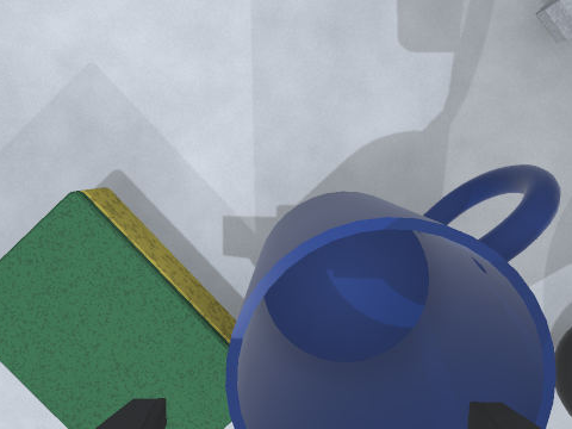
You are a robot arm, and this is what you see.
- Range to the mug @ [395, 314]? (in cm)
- approximately 24.1cm
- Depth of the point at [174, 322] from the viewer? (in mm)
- approximately 209mm
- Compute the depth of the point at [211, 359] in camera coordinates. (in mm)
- approximately 210mm
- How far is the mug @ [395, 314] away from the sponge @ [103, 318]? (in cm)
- approximately 12.9cm
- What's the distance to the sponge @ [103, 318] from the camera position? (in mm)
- approximately 209mm
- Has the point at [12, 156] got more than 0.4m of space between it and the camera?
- no
